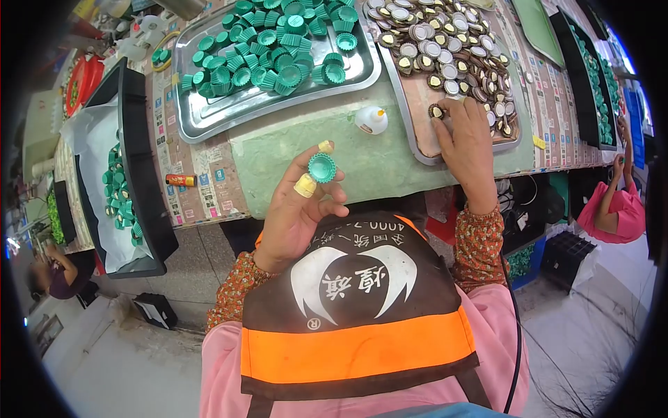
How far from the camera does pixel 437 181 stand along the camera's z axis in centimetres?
33.4

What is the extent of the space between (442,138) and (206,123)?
386 millimetres

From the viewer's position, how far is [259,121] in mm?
308

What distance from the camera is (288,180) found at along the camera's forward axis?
254mm

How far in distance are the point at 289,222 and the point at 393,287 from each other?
5.50 inches

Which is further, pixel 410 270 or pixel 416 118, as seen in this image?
pixel 416 118

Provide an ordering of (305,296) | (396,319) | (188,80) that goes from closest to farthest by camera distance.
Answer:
(396,319) → (305,296) → (188,80)

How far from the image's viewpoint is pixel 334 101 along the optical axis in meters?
0.299

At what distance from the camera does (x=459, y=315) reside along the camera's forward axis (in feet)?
0.629

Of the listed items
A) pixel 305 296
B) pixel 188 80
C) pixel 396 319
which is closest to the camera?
pixel 396 319

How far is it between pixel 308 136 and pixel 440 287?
28.1 cm

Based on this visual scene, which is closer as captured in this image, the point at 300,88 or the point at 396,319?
the point at 396,319

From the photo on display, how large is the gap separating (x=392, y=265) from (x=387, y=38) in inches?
12.86

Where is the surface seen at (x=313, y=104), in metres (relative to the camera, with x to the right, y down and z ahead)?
(-0.034, -0.160, 0.300)

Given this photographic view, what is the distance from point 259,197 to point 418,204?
0.344 m

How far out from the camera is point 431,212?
1176 millimetres

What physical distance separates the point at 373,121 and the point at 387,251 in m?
0.169

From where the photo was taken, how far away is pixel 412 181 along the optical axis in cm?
33.4

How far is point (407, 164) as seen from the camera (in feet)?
1.060

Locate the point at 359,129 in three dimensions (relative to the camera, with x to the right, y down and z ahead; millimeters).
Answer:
(35, -120, 309)

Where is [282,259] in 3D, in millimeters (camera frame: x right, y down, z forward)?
(-70, 64, 269)

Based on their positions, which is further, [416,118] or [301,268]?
[416,118]

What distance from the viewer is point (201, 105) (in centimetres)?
30.1
